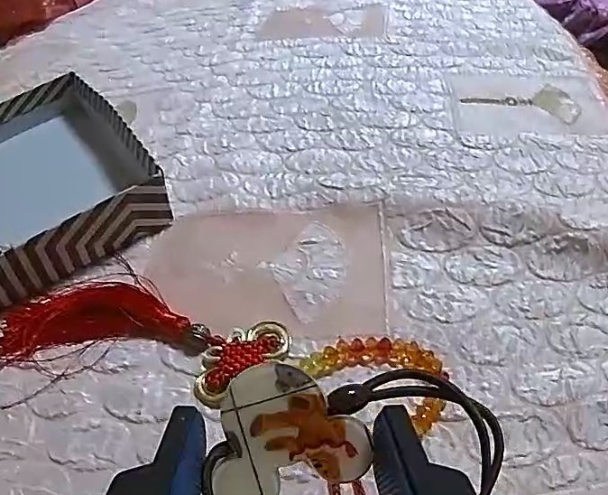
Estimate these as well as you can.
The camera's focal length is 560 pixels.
Along the depth axis, the desk at <455, 201> lies beyond the white pendant at <273, 446> by 20.3 centimetres.
The straight-line distance between the desk at <455, 201> and the spot at pixel <142, 431> is 21.2 centimetres.
Looking at the spot at pixel <142, 431> and the spot at pixel <487, 49>, what sits nearer the lens is the spot at pixel <142, 431>.
The camera is separated from the spot at pixel <171, 392> by 24.9 centimetres.
